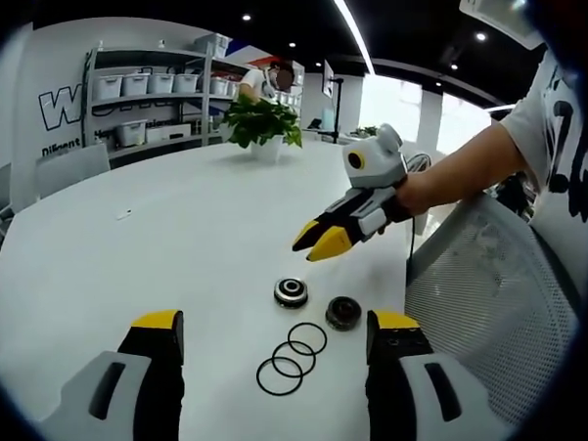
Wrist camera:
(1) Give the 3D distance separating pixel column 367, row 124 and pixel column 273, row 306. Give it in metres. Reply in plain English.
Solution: Measured in 3D, the distance from pixel column 367, row 124 to pixel column 273, row 306 is 5.689 m.
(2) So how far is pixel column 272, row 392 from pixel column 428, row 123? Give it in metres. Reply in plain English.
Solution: The straight-line distance between pixel column 272, row 392 and pixel column 428, row 123 is 5.952 m.
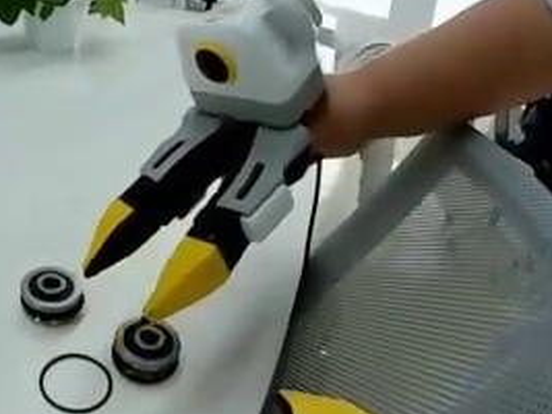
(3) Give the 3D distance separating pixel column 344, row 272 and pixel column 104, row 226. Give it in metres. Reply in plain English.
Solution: Measured in 3D, the distance from pixel column 344, row 272 to pixel column 104, row 226 is 0.233 m.
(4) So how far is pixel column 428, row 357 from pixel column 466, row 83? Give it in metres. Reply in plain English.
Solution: The straight-line distance between pixel column 428, row 357 and pixel column 466, row 83 is 0.189 m.
